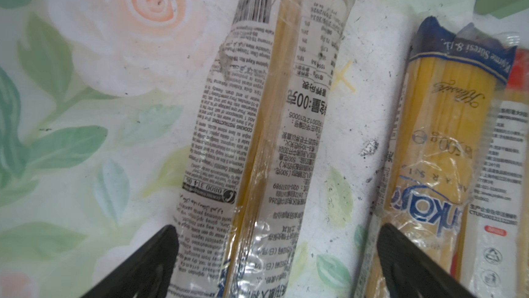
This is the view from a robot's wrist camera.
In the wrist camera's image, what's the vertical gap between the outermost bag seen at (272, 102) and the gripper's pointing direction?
Up 43 millimeters

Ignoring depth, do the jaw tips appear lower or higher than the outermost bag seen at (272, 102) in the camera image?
Lower

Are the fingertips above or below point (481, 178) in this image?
Below

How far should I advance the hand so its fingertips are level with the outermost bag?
49 millimeters

